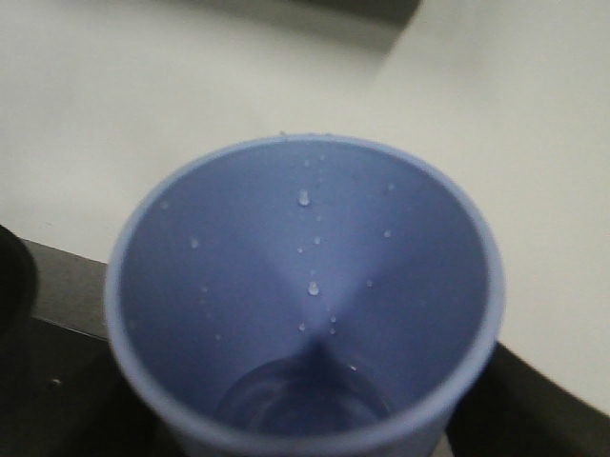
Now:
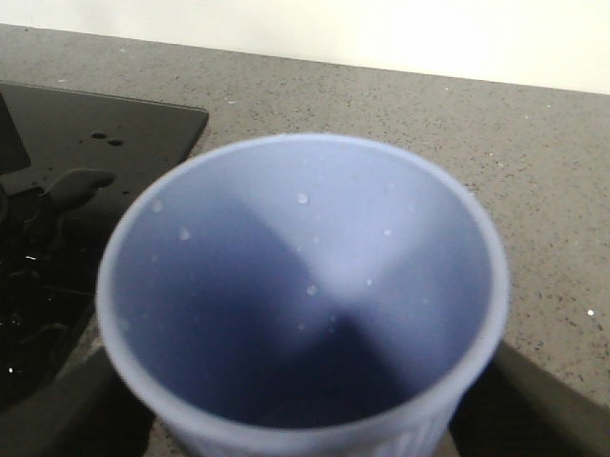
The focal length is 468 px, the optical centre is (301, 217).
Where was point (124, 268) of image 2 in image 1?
on the gripper
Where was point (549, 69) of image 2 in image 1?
hidden
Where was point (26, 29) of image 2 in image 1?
[60, 254]
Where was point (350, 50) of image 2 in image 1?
hidden
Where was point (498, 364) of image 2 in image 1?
on the gripper
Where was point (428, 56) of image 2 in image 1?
hidden
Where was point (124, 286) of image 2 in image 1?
on the gripper
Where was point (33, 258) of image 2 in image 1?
out of view
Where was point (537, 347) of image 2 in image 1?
out of view
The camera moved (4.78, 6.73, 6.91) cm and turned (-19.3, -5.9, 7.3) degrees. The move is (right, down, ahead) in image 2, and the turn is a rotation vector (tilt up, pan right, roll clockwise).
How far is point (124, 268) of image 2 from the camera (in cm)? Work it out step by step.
In image 1: it moves with the camera, so can't triangulate
Depth ≈ 8.4 cm
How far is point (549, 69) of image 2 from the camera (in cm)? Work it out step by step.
In image 1: hidden, so can't triangulate
Depth ≈ 39.0 cm
